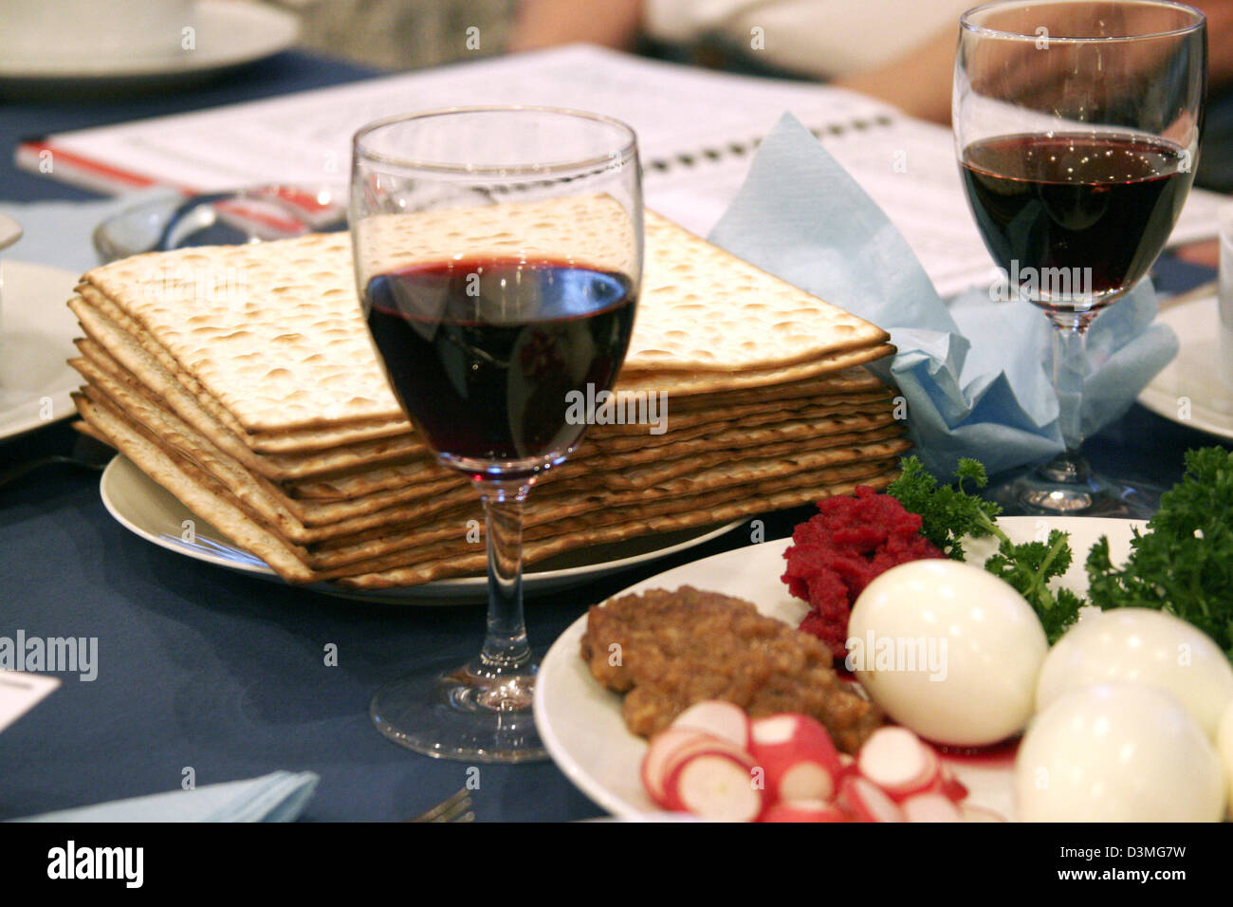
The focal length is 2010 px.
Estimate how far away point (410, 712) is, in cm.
49.9
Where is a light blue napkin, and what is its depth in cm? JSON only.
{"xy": [932, 337], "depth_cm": 59.9}
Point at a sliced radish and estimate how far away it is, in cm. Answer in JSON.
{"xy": [796, 756], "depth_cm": 43.8}
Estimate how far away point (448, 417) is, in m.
0.47
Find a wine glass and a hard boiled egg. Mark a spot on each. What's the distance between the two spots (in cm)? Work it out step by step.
Wine glass: at (493, 349), depth ≈ 46.3 cm
Hard boiled egg: at (1116, 760), depth ≈ 42.2 cm
Gap in the image plane ≈ 16.0 cm
Depth gap = 46.3 - 42.2 = 4.1 cm
Straight-line distance = √(gap in the image plane² + depth gap²) = √(16.0² + 4.1²) = 16.5 cm
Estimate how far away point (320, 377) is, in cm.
54.1
